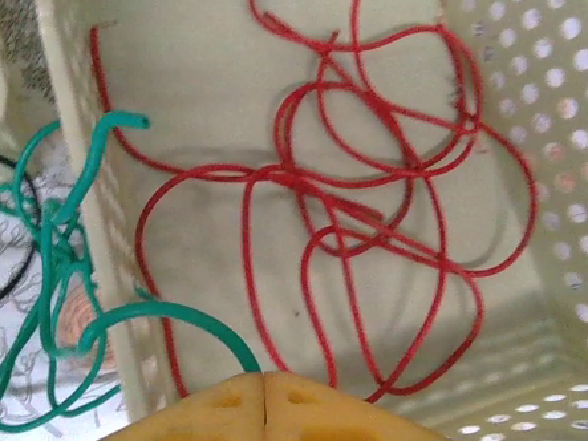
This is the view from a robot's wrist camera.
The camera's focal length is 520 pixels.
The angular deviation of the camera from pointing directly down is 19 deg.
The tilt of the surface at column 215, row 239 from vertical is 89 deg.
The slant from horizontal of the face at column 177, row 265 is 0 deg.
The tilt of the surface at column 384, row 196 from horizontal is 1 deg.
